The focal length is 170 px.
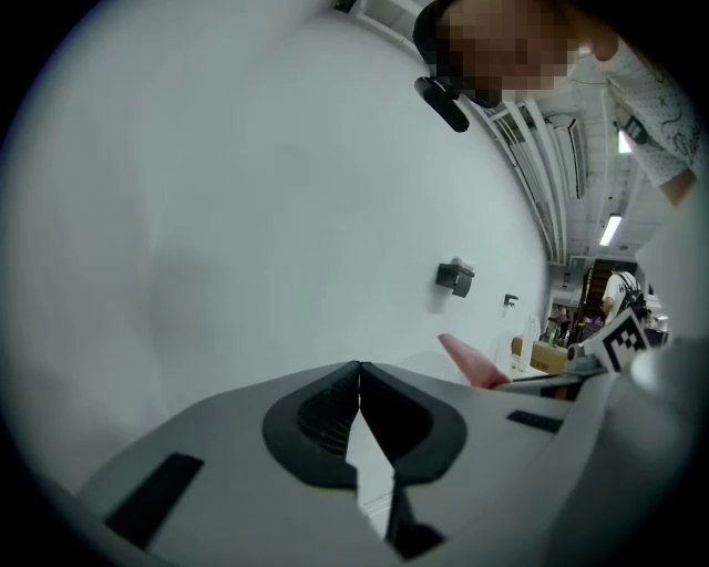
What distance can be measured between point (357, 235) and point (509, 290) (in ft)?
5.584

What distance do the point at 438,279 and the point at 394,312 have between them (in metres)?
0.288

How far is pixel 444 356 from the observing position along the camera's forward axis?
0.882 m

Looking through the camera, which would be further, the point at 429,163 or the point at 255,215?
the point at 429,163

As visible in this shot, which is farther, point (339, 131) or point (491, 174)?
point (491, 174)

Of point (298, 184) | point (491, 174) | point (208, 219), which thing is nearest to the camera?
point (208, 219)

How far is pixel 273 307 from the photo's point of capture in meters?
0.470

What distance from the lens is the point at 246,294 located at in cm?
43.3

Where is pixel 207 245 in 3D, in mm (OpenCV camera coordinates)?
(-407, -102, 365)

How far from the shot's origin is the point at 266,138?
0.383 meters

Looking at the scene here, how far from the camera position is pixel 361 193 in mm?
546

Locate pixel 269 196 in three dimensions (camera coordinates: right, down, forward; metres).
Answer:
(-0.250, -0.250, 0.423)

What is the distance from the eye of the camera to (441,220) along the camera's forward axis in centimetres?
73.9

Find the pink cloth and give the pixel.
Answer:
[472,361]

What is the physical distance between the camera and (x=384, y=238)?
61.0 cm

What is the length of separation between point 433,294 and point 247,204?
82.3 centimetres

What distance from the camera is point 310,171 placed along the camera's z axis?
46.2 cm

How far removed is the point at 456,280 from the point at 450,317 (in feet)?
0.903
